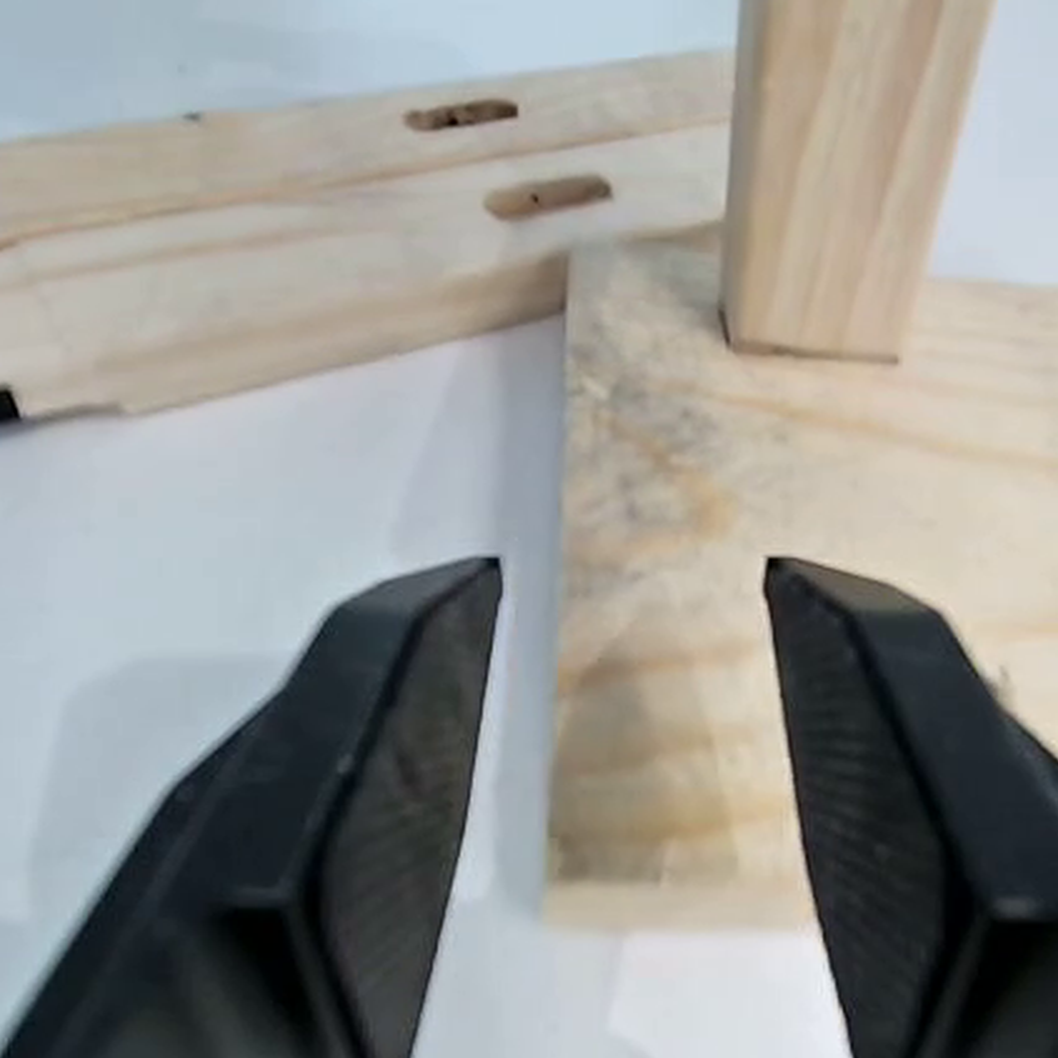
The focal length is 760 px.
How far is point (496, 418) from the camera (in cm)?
16.9
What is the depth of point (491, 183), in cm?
18.4
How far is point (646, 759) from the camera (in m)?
0.106
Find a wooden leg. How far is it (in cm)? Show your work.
Pixel: (866, 11)
Edges: (735, 122), (957, 139)
Span in pixels = sqrt((957 - 735)^2 + (139 - 122)^2) = 223 px
Physical span ≈ 3.7 cm
Depth = focal length * physical span / span in pixels = 760 * 3.7 / 223 = 12.6 cm
